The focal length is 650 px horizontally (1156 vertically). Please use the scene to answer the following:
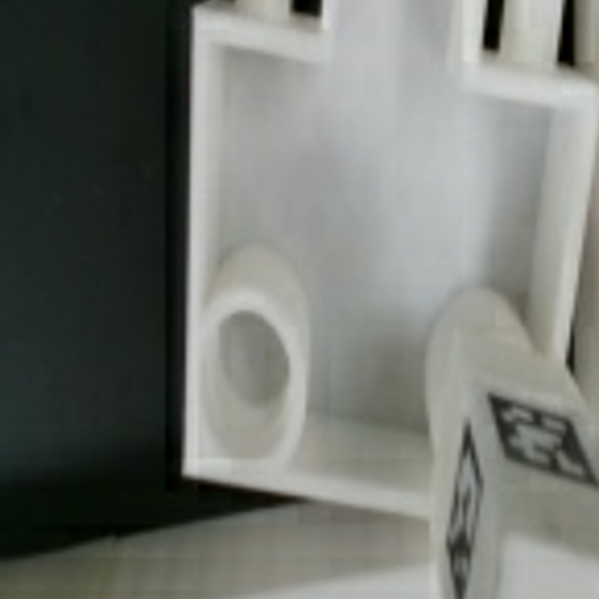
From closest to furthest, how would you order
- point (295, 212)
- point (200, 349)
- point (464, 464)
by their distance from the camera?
point (464, 464) → point (200, 349) → point (295, 212)

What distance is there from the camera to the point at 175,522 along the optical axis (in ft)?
0.710

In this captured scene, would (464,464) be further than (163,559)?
No

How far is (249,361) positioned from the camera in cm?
19.8

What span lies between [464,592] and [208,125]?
0.298 ft

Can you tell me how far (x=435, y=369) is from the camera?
0.616 ft

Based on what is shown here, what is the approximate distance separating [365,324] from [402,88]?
0.042m

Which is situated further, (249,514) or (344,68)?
(249,514)

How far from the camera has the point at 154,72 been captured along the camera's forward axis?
195 mm

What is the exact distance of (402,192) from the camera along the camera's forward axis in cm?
19.5

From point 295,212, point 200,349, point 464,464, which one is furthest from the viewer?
point 295,212

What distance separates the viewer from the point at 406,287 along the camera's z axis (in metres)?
0.200

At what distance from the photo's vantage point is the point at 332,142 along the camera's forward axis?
0.637 ft

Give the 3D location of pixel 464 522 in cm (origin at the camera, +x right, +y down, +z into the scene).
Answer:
(3.7, 2.8, 14.2)

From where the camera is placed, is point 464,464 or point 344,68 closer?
point 464,464

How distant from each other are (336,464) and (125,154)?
0.081m

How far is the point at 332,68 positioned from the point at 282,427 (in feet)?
0.197

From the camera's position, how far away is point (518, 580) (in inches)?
4.55

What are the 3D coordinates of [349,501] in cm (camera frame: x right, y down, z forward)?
(1.4, 3.3, 18.5)

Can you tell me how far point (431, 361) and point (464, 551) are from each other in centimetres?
5.9

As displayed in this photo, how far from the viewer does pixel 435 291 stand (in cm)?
19.9

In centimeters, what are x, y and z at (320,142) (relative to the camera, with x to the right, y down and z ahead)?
(0.6, -2.6, 19.4)

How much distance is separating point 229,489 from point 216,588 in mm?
26
